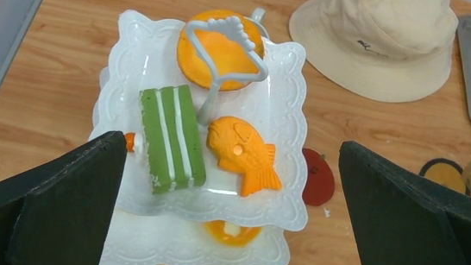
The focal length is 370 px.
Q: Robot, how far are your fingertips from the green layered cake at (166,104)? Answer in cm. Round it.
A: 10 cm.
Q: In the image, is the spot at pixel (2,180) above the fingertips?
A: No.
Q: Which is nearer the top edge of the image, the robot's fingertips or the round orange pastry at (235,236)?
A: The robot's fingertips.
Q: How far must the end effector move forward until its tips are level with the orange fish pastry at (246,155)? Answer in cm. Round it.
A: 5 cm.
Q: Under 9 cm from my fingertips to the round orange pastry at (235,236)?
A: No.
